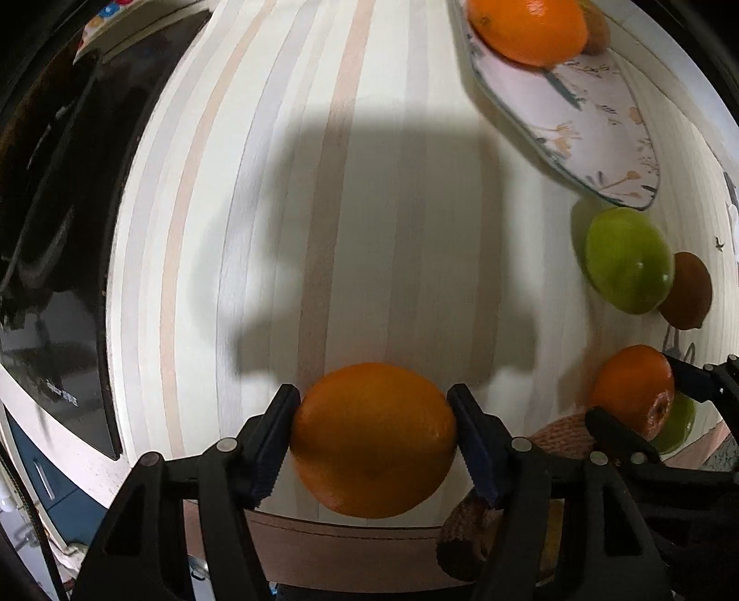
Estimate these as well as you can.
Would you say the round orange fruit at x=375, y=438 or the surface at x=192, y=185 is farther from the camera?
The more distant is the surface at x=192, y=185.

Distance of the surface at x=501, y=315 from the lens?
13 centimeters from the camera.

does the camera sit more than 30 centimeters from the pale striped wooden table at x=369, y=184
No

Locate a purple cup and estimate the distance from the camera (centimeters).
I don't see a purple cup.

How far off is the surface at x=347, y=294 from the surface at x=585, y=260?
It's about 14 centimeters.

